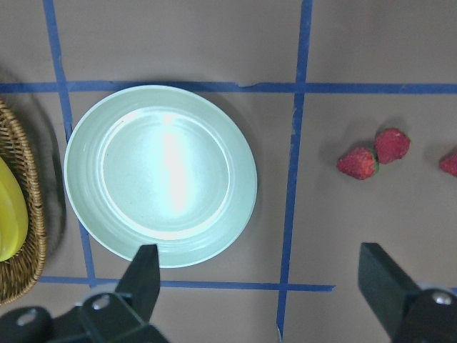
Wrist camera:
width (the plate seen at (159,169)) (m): 0.195
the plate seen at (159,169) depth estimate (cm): 35.3
